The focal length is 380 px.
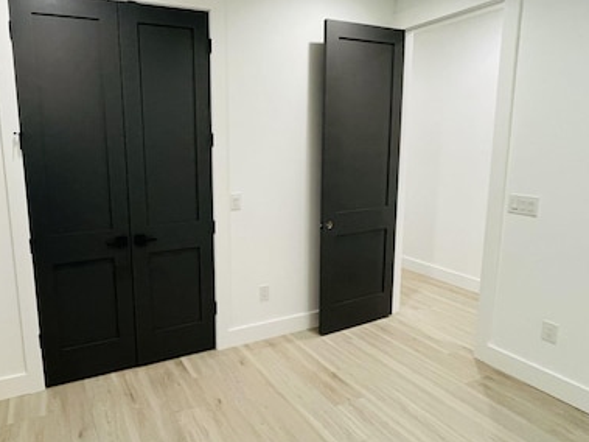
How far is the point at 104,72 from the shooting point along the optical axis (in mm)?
1914

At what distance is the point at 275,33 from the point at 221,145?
0.84 m

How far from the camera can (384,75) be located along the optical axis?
9.54 feet

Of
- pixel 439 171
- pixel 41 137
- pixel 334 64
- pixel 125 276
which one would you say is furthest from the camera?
pixel 439 171

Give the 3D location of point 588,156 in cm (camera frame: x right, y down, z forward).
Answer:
(143, -34, 226)

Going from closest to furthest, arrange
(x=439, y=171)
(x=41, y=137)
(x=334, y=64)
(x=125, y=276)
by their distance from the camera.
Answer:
(x=41, y=137) < (x=125, y=276) < (x=334, y=64) < (x=439, y=171)

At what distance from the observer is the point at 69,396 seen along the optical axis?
6.47 ft

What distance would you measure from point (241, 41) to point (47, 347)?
7.27 ft

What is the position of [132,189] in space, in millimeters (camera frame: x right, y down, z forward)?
(-979, -194, 2107)

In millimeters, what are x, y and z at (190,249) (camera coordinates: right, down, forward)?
(-706, 185, 2408)

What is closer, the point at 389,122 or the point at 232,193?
the point at 232,193

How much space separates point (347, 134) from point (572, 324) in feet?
5.43

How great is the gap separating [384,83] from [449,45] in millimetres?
1589

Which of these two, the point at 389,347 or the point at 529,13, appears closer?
the point at 529,13

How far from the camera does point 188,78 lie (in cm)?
221

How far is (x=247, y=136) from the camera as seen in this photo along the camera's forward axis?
8.21 feet

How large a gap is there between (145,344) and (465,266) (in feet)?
10.4

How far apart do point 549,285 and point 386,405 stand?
3.73ft

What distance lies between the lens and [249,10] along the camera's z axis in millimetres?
2368

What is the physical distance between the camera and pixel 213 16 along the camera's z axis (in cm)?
223

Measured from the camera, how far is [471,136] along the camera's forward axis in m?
3.99

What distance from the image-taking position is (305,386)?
2324 millimetres
